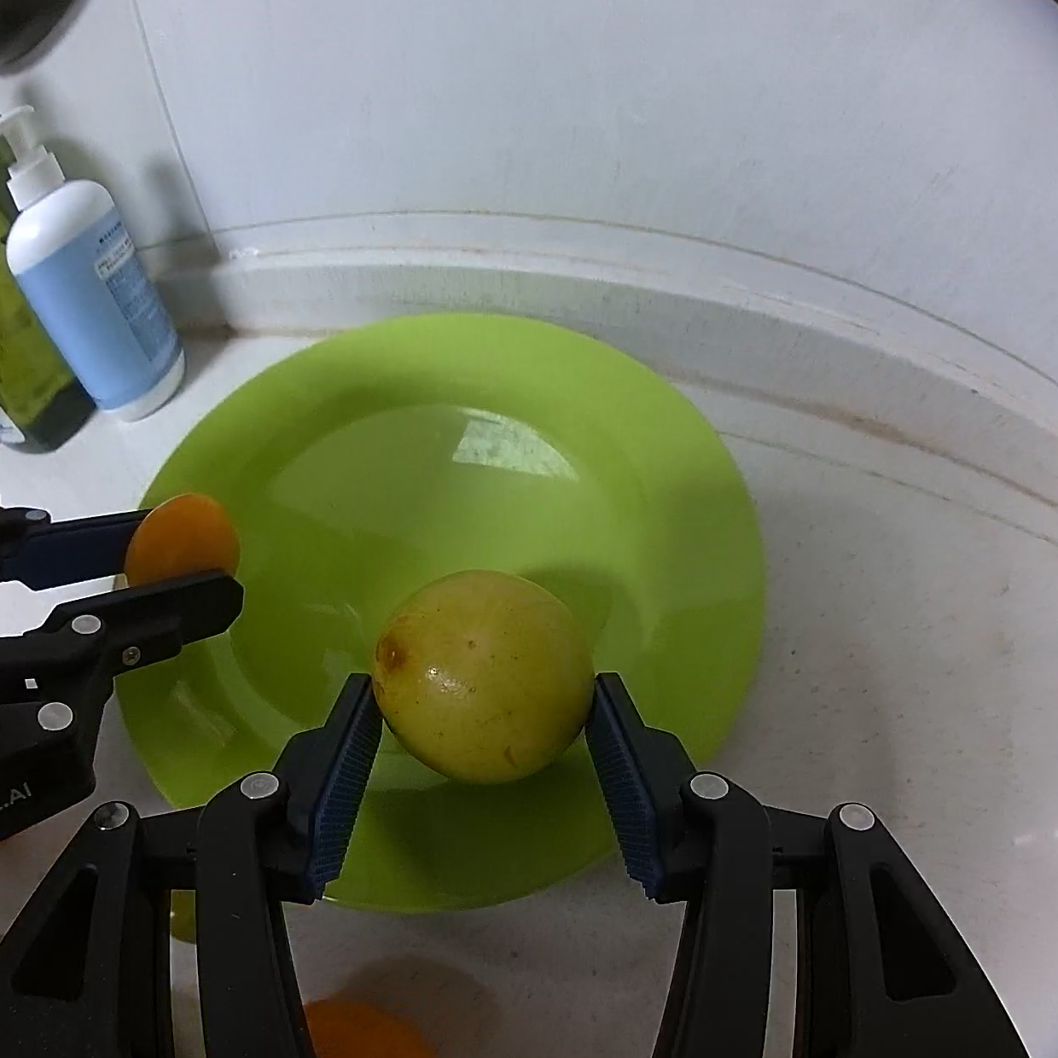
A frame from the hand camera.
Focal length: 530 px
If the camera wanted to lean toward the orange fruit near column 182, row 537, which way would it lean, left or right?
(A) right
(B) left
B
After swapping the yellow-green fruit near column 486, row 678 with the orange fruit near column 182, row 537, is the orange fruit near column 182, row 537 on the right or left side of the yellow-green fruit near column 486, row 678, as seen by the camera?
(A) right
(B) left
A
